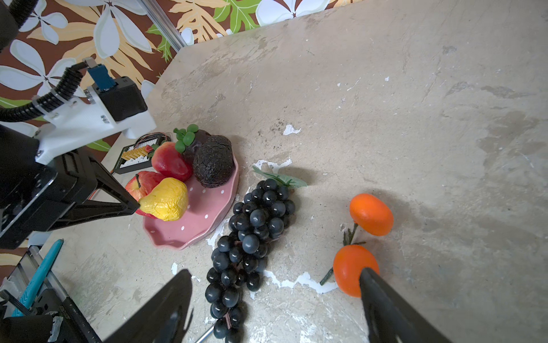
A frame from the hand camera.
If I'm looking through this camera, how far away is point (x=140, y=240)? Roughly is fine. 35 centimetres
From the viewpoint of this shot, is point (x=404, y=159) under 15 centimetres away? no
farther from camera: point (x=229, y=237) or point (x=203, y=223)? point (x=203, y=223)
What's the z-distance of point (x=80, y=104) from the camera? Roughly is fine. 17 centimetres
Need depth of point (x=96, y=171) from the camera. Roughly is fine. 19 centimetres
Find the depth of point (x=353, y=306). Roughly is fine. 19 centimetres
